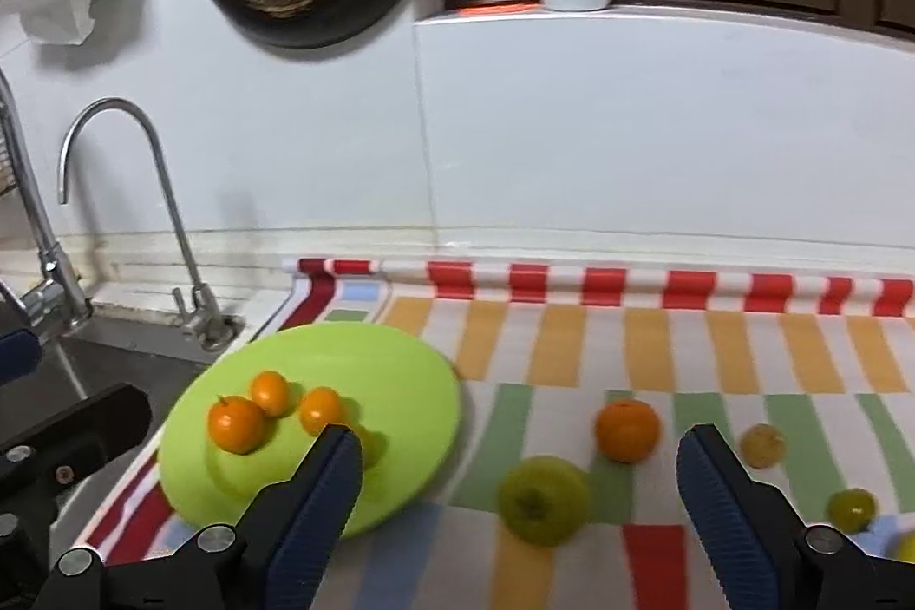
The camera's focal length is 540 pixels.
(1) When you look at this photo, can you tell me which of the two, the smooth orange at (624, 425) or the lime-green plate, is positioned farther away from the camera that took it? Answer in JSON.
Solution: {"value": "lime-green plate"}
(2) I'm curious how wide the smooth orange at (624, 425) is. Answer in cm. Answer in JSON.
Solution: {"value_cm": 4.0}
